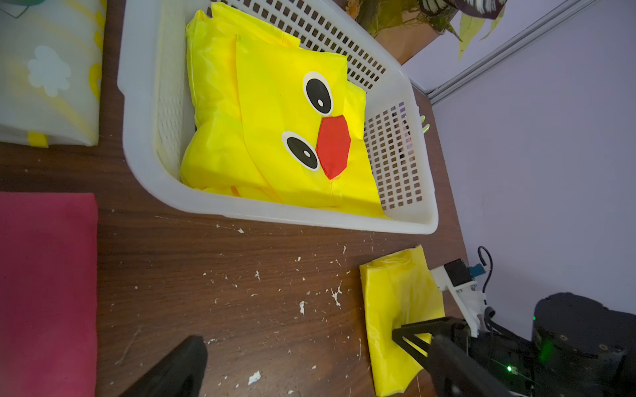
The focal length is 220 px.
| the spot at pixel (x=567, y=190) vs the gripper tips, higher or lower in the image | higher |
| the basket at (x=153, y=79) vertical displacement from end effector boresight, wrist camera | up 9.6 centimetres |
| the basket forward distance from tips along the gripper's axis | 9.1 centimetres |
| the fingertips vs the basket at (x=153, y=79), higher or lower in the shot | lower |
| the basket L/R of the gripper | left |
